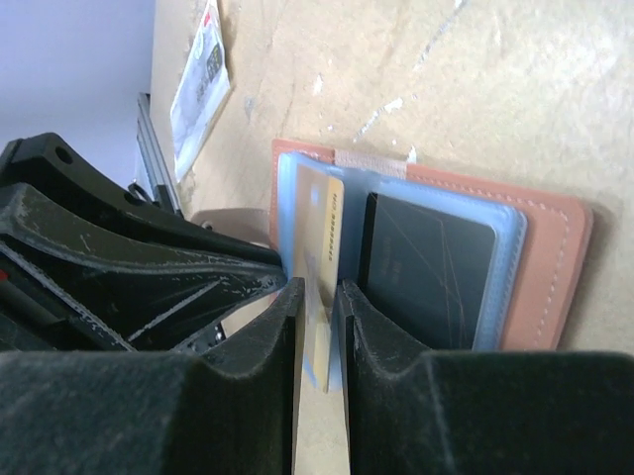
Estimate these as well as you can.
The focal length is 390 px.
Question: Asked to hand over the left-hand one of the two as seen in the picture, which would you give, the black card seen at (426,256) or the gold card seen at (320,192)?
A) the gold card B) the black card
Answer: A

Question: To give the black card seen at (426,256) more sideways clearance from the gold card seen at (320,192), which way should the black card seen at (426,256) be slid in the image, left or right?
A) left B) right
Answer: B

